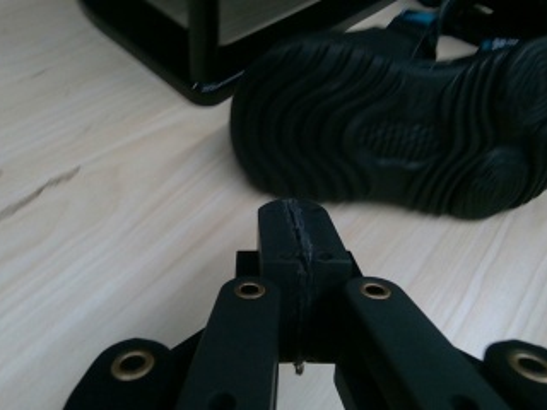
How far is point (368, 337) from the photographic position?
6.2cm

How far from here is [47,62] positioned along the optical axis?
23.3 cm

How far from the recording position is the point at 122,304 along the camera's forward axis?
0.160 metres

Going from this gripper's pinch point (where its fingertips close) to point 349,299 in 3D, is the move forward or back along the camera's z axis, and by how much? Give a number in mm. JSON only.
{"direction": "back", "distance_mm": 42}

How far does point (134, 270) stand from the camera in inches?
6.66

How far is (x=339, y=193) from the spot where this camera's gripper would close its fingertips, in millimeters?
89

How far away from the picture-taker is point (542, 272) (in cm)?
20.2

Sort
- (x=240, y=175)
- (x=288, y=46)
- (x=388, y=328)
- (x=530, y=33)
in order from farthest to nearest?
1. (x=530, y=33)
2. (x=240, y=175)
3. (x=288, y=46)
4. (x=388, y=328)

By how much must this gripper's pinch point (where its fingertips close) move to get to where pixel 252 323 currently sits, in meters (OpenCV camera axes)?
(-0.008, 0.013, -0.051)

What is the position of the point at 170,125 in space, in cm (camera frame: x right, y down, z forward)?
(-6.2, -4.8, 22.0)

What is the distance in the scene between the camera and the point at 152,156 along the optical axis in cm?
20.6

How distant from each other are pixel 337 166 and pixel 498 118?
0.075 meters

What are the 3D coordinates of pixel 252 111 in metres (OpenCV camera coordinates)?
(-0.010, -0.044, 0.174)

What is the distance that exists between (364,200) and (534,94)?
0.293ft

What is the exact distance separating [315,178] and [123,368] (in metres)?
0.147

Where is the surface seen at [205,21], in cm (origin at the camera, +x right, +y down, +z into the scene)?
(-3.5, -9.5, 18.9)

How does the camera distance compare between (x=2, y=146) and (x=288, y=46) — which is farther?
(x=2, y=146)

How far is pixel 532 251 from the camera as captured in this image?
0.683 ft

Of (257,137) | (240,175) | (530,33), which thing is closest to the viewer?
(257,137)

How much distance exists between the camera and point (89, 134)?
0.208 m

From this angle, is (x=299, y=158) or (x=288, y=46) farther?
(x=299, y=158)

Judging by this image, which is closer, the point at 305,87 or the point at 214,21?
the point at 305,87

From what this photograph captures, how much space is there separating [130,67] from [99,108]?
1.63 inches

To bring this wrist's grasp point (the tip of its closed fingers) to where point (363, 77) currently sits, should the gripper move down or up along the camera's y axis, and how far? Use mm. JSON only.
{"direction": "up", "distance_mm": 63}

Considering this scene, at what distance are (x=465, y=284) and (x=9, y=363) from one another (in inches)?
8.23

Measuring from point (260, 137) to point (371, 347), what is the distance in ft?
0.438

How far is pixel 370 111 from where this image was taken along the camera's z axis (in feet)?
0.561
